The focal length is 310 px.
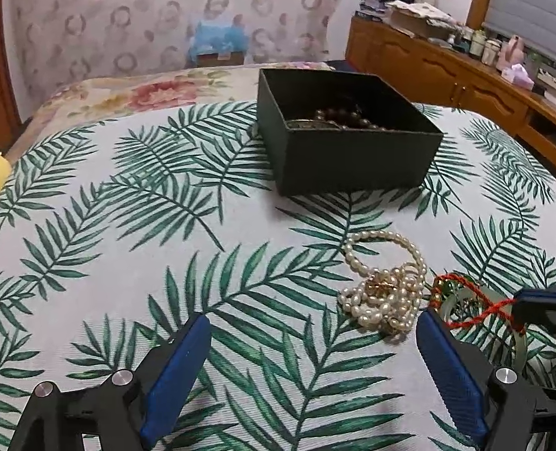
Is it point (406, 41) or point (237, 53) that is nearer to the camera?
point (406, 41)

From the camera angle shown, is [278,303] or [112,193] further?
[112,193]

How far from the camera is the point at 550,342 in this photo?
142 mm

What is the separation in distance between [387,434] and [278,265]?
11.4 centimetres

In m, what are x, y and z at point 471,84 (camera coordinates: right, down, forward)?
(0.919, -0.710, 1.158)

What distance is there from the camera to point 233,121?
301 mm

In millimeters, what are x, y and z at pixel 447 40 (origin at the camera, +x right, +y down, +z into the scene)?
(966, -1119, 1363)

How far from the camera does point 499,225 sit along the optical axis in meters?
0.22

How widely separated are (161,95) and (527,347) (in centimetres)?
122.7

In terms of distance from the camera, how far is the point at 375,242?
20.0 cm

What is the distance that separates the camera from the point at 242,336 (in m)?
0.15

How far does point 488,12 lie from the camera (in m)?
1.24

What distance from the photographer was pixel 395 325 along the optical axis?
150mm

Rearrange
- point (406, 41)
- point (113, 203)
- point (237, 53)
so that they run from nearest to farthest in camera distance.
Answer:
point (113, 203) < point (406, 41) < point (237, 53)

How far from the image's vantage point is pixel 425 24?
1307 mm

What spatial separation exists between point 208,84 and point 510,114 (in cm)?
130.2

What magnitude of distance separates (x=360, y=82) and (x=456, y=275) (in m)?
0.22

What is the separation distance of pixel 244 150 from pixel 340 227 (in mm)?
116

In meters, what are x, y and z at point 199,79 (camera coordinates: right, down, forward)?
(-0.341, -0.610, 1.152)

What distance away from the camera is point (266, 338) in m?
0.15

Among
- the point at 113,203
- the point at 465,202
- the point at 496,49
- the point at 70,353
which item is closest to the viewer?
the point at 70,353

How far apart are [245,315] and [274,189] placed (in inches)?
4.15

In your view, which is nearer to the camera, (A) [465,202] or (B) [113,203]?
(B) [113,203]
